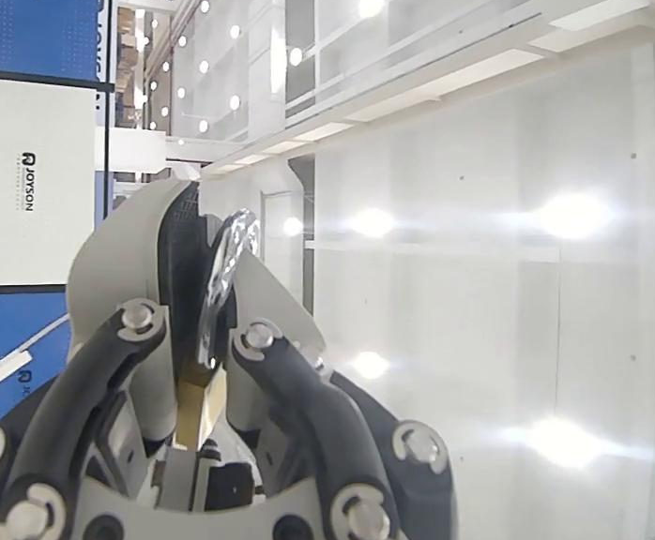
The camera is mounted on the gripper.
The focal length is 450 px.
Prompt: Farther one, the surface at (575, 39) or the surface at (552, 485)?
Response: the surface at (552, 485)

Prompt: How much distance separates the camera from the surface at (422, 139)?
Response: 8.0 meters

Prompt: Is it the surface at (47, 278) or the surface at (481, 101) that's closer to the camera?
Response: the surface at (47, 278)

Prompt: Estimate the camera's range to the surface at (129, 61).
Response: 8.7 meters

Prompt: Tell me how far into the scene the surface at (474, 242) sits, measured from the camera.
Response: 7.6 meters

